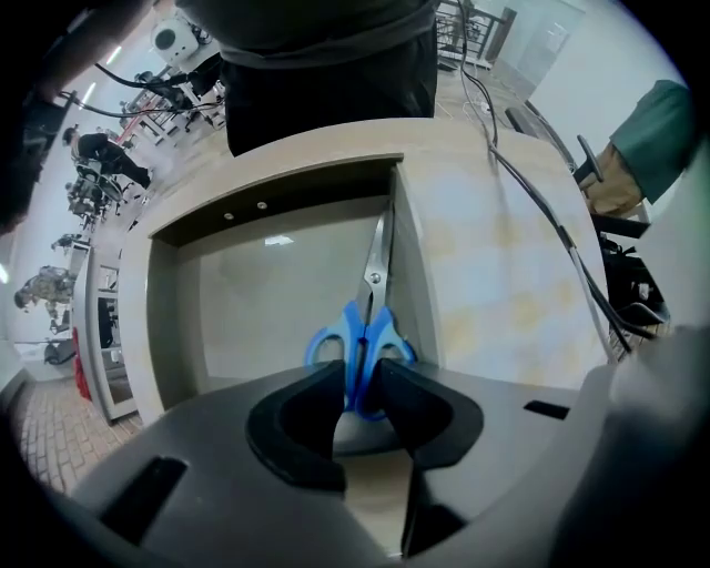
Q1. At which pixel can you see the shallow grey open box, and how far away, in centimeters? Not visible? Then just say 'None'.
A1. (266, 311), 10.9cm

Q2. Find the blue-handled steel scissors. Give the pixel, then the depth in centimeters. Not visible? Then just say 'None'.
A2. (369, 298), 10.9cm

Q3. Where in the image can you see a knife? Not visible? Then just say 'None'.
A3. None

